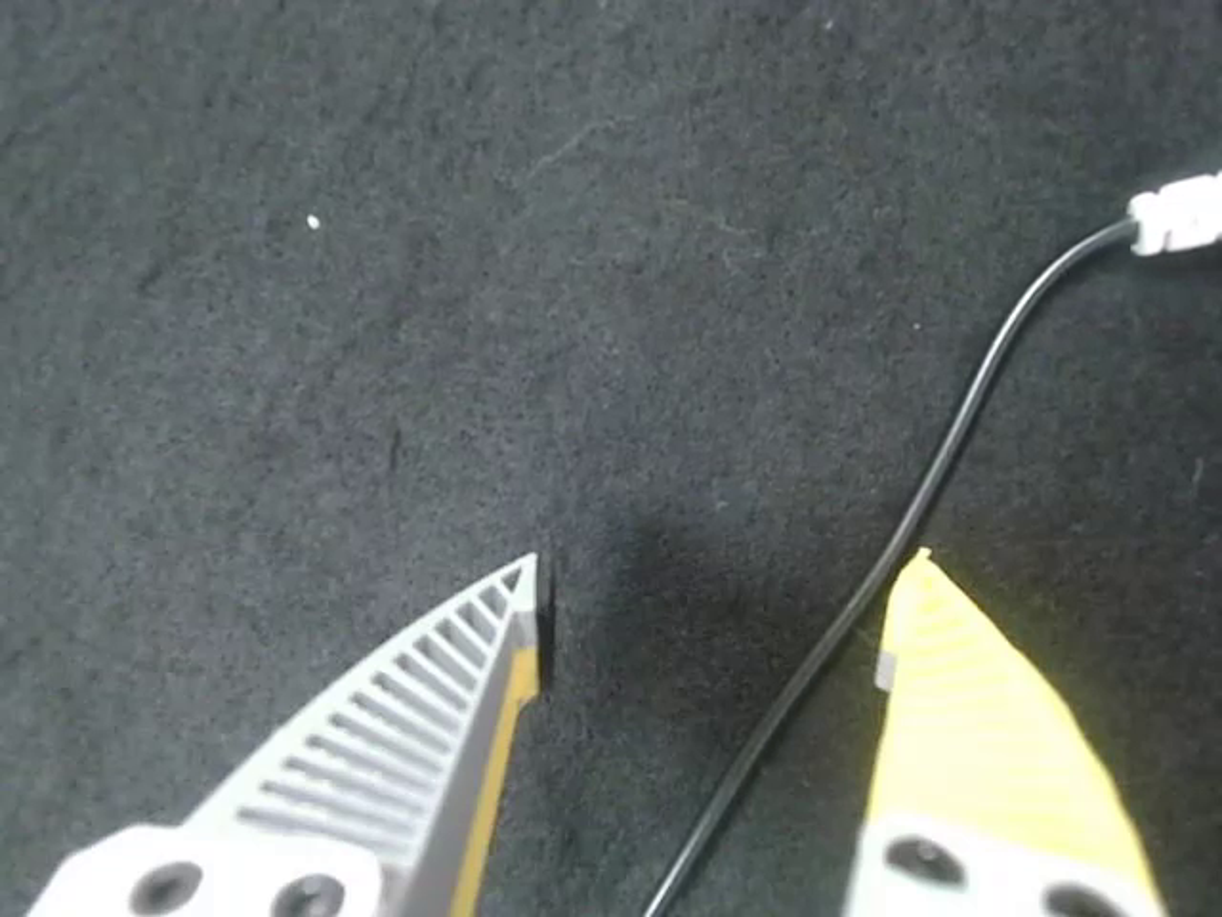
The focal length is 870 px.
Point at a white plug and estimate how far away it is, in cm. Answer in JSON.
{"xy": [1184, 213], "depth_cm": 12.6}
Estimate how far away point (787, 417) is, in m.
0.139
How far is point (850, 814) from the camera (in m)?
0.138
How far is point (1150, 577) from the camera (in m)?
0.133
